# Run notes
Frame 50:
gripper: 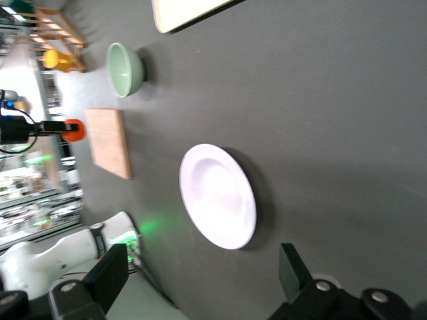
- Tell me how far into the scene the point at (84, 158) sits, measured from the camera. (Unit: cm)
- 127.6 cm
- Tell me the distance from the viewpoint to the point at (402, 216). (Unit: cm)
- 30.9 cm
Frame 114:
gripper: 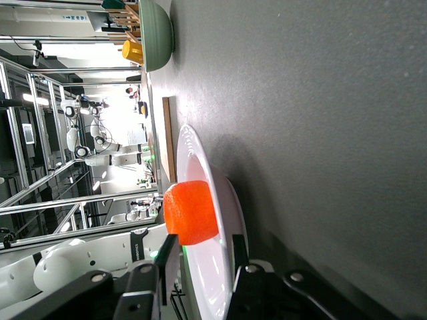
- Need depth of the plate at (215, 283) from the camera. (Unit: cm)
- 27.8 cm
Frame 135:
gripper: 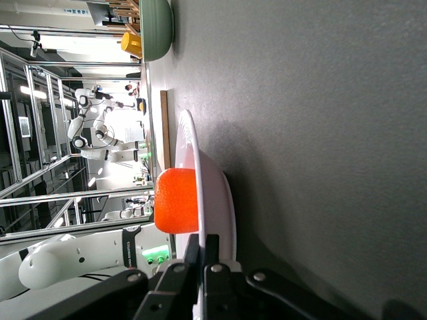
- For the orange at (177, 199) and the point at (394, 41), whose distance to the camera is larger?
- the orange at (177, 199)
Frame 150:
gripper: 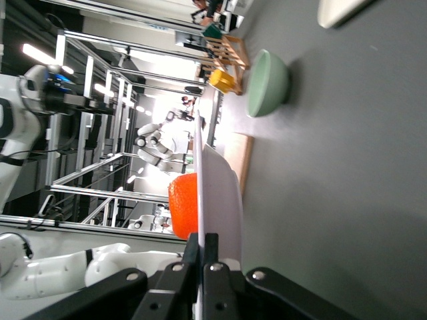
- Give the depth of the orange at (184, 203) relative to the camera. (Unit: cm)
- 21.6 cm
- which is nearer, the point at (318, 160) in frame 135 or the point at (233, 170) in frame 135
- the point at (318, 160) in frame 135
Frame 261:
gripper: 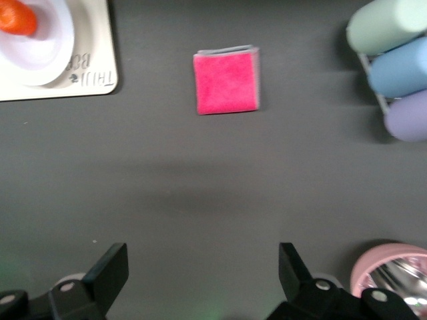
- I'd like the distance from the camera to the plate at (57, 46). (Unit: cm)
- 54.9 cm
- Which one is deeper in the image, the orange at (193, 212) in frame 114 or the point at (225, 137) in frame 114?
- the point at (225, 137) in frame 114
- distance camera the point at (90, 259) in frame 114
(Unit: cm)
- 72.8 cm
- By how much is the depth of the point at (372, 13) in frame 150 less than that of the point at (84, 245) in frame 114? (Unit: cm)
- 46.6 cm
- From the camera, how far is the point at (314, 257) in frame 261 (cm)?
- 57.8 cm
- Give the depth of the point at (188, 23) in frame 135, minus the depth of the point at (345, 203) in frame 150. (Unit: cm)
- 6.4 cm
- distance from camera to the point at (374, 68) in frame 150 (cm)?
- 26.8 cm
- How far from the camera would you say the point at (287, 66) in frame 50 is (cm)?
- 37.5 cm
